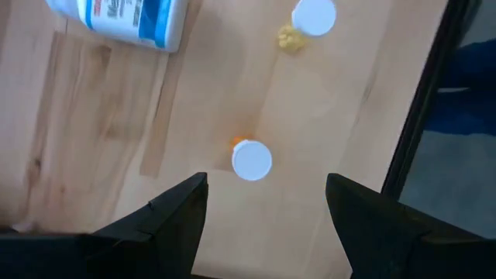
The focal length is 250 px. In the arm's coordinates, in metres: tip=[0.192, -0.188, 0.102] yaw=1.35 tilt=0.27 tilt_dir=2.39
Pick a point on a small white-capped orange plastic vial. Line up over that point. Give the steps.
Small white-capped orange plastic vial: pixel (249, 158)
Spot straight below the gripper: (253, 161)
Offset right in the image: about -0.002 m
Offset up in the image: about 0.002 m
Image right, in the arm's axes = (cos(yaw), sin(yaw)) = (cos(1.35), sin(1.35)) = (0.219, 0.976)
Image up, in the arm's axes = (-sin(yaw), cos(yaw)) = (-0.976, 0.219)
Move = offset right * image right + offset up * image up = -0.002 * (0.219, 0.976) + 0.002 * (-0.976, 0.219) = (-0.002, -0.002) m
New position = tip + move = (0.192, -0.188) + (-0.002, -0.002) = (0.190, -0.190) m
Distance to move = sqrt((-0.002)^2 + (-0.002)^2) = 0.003 m
Lined up to begin with (within 0.02 m)? 0.003 < 0.02, so yes
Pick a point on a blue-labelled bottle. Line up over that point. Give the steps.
Blue-labelled bottle: pixel (125, 18)
Spot straight below the gripper: (253, 161)
Offset right in the image: about -0.082 m
Offset up in the image: about 0.092 m
Image right, in the arm's axes = (cos(yaw), sin(yaw)) = (cos(1.35), sin(1.35)) = (0.219, 0.976)
Image up, in the arm's axes = (-sin(yaw), cos(yaw)) = (-0.976, 0.219)
Move = offset right * image right + offset up * image up = -0.082 * (0.219, 0.976) + 0.092 * (-0.976, 0.219) = (-0.108, -0.060) m
New position = tip + move = (0.192, -0.188) + (-0.108, -0.060) = (0.084, -0.248) m
Distance to move = sqrt((-0.108)^2 + (-0.060)^2) = 0.124 m
Lined up to begin with (within 0.02 m)? 0.124 >= 0.02, so no
